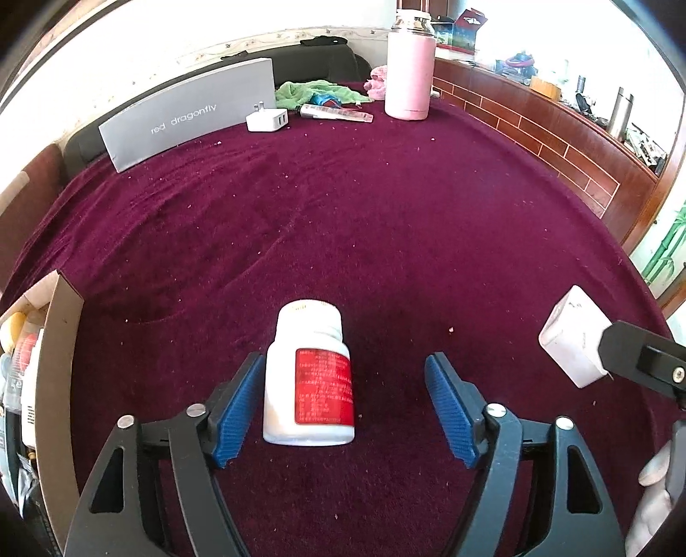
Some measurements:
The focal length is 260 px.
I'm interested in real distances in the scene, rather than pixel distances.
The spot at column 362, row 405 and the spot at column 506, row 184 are 25 centimetres apart.
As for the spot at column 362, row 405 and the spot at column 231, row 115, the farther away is the spot at column 231, row 115.
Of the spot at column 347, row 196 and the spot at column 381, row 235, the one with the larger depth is the spot at column 347, row 196.
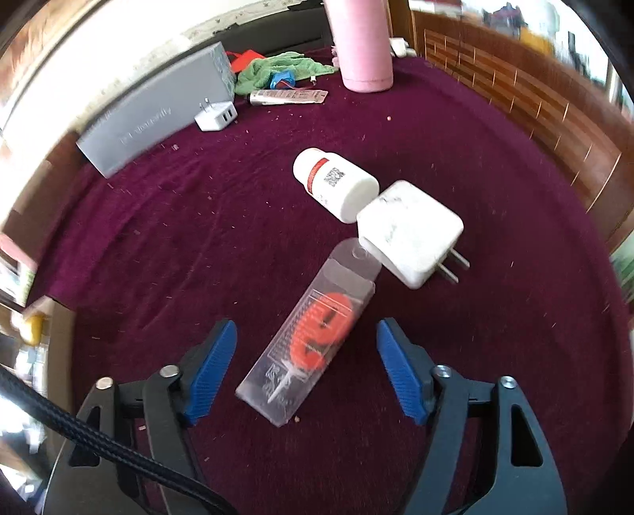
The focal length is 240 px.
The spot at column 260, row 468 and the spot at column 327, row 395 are 6 centimetres apart.
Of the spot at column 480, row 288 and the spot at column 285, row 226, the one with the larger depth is the spot at column 285, row 226.
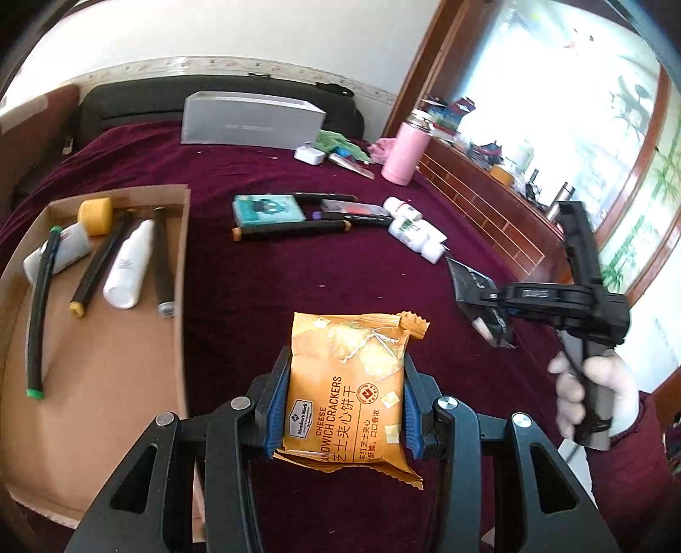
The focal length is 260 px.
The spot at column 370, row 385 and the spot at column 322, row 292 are 15 centimetres apart.
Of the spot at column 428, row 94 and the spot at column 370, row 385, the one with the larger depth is the spot at column 428, row 94.
